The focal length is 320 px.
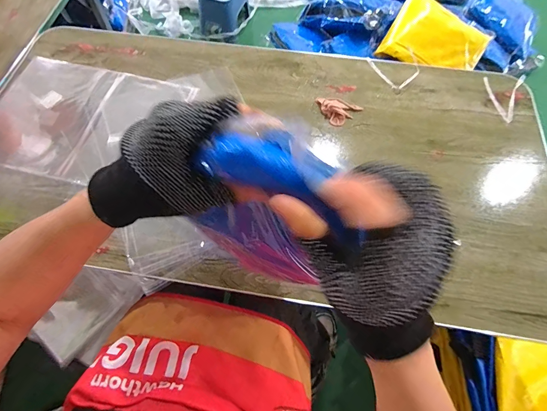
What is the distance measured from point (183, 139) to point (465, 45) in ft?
4.21

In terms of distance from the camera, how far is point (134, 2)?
144.6cm

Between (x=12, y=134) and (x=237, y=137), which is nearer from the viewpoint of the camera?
(x=237, y=137)

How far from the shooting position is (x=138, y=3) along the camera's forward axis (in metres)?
1.47

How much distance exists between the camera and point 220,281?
53.5 cm

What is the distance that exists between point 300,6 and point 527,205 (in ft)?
4.76

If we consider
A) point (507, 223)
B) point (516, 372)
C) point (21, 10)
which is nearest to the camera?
point (507, 223)

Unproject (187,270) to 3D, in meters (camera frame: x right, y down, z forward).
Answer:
(-0.152, 0.113, 0.538)

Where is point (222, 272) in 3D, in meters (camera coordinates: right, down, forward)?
(-0.090, 0.117, 0.541)

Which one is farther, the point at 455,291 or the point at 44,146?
the point at 44,146

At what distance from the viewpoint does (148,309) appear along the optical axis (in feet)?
1.79

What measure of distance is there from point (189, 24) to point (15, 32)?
876 mm

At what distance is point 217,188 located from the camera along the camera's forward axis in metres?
0.23

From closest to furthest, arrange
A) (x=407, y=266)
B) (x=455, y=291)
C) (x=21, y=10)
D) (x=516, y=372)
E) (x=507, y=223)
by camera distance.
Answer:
(x=407, y=266), (x=455, y=291), (x=507, y=223), (x=516, y=372), (x=21, y=10)

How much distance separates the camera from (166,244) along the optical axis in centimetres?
56.9

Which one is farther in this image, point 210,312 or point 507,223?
point 507,223

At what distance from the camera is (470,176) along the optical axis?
2.117 feet

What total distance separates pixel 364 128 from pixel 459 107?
226 millimetres

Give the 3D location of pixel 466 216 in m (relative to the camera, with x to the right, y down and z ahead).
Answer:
(0.359, 0.021, 0.605)

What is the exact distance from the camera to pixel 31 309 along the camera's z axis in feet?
0.95

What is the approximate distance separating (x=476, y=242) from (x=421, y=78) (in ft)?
1.32

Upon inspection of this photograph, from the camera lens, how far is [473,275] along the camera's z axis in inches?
21.86

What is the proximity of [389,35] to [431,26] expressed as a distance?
138 mm
